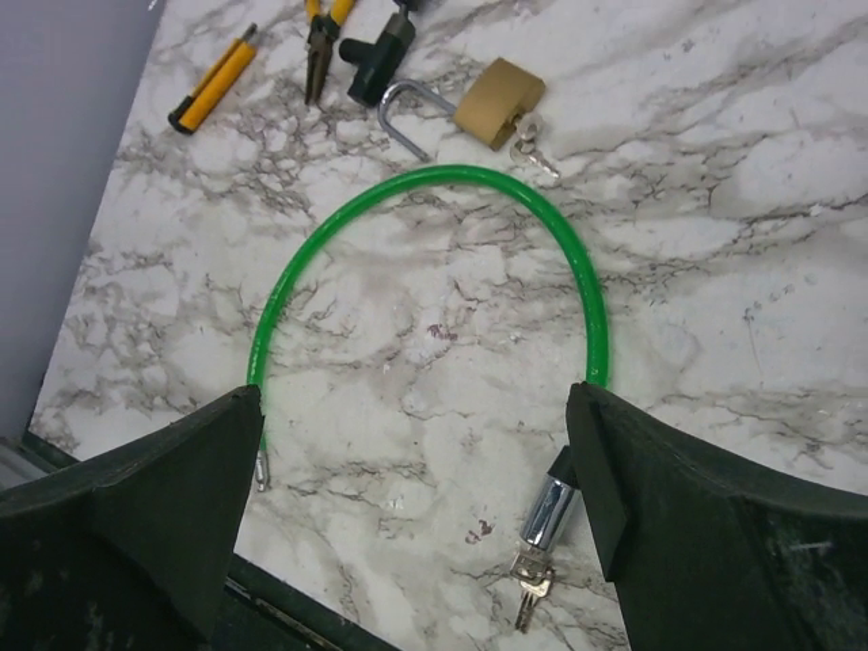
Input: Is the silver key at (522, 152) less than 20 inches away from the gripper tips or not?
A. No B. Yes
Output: B
